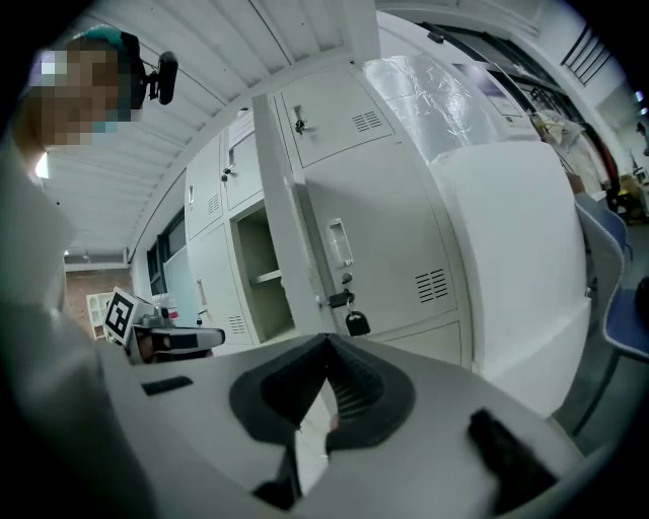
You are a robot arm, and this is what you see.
What distance separates the handled door at (394, 233) from the camera? Use a full sentence.
The image puts the handled door at (394, 233) at a depth of 12 inches.

Estimate how far from the lens point (452, 264) is. Tell me briefly.
Looking through the camera, point (452, 264) is about 11 inches away.

How far away from the viewer does point (216, 341) sit? Tell me briefly.
Along the camera's viewing axis, point (216, 341) is 7 inches out.

Point (245, 146) or point (348, 174), farther from camera? Use a full sentence.
Between point (245, 146) and point (348, 174), the more distant from the lens is point (245, 146).

Taking depth into account, what's the distance between the handled door at (394, 233) and point (341, 390)? Use a full sentence.
A straight line from the handled door at (394, 233) to point (341, 390) would be 12 inches long.

Roughly how much farther back than point (431, 199) is point (239, 289)? Use a full sentence.
Measured from the camera, point (239, 289) sits behind point (431, 199) by 6 inches.

Point (341, 390) is how far from the camera? Tell me briefly.
The scene depth at point (341, 390) is 3 inches.

